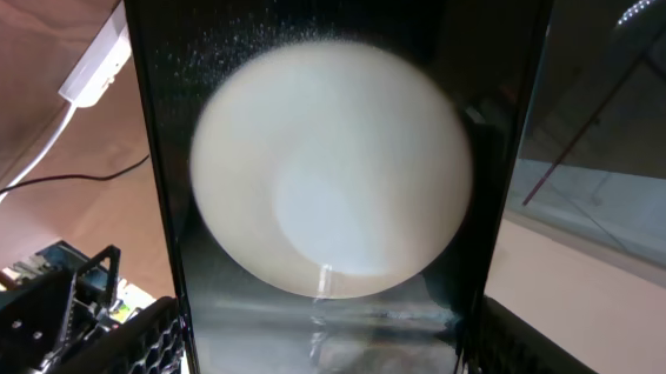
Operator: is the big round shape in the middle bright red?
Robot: no, it's a pale off-white
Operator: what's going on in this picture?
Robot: a glossy dark panel with a big pale round shape on it fills the middle of the view, with black gripper parts at the bottom, a brownish surface with cables on the left and a pale surface on the right.
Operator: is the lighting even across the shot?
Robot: no, there's glare and deep shadow
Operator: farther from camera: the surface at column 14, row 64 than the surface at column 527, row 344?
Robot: yes
